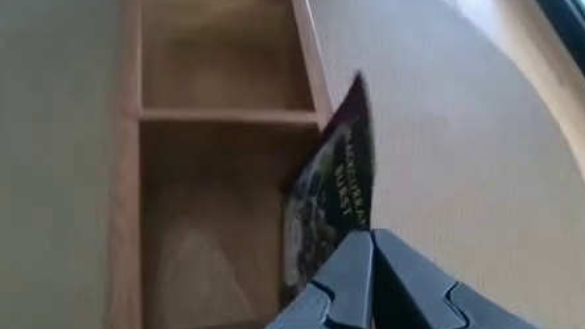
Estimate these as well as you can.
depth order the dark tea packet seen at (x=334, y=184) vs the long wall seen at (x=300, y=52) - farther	long wall
